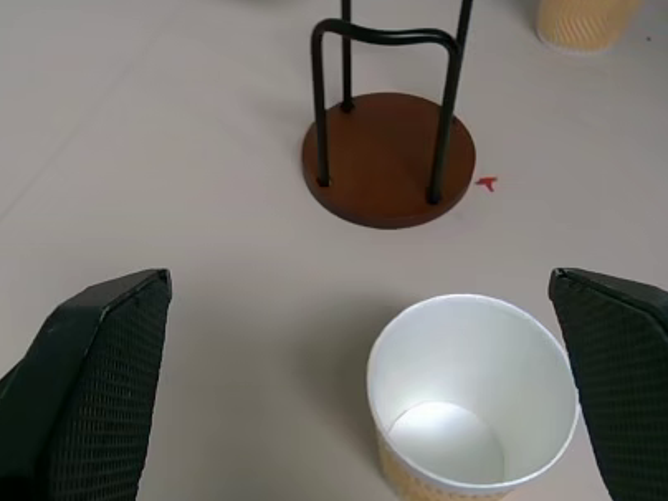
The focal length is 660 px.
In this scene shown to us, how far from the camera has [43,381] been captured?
0.07m

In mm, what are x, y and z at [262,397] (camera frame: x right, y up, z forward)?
(-35, -71, 313)

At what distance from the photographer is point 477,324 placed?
0.26 metres

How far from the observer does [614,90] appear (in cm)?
42.5

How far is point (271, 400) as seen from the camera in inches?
12.27

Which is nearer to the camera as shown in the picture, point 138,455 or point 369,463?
point 138,455

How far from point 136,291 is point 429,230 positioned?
0.29 metres

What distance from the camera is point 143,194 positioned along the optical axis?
15.24 inches

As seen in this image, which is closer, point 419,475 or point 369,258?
point 419,475

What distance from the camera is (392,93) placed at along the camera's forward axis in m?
0.42

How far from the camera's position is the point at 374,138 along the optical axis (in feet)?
1.30

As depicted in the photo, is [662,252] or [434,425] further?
[662,252]

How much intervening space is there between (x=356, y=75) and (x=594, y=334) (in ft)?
1.21

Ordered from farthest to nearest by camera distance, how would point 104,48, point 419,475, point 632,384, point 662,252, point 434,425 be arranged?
point 104,48, point 662,252, point 434,425, point 419,475, point 632,384

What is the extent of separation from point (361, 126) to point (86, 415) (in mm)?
352

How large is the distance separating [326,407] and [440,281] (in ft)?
0.30

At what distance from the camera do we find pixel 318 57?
0.995 feet

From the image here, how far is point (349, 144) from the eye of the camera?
0.40 meters

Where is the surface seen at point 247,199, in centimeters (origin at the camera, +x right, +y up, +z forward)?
(-5.1, 3.0, 38.2)

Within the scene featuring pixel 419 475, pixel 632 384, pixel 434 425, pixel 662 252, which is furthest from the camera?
pixel 662 252

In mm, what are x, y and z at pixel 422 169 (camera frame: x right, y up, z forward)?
(51, 47, 382)

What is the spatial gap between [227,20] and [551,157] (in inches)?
9.89

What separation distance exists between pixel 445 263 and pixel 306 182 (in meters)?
0.10
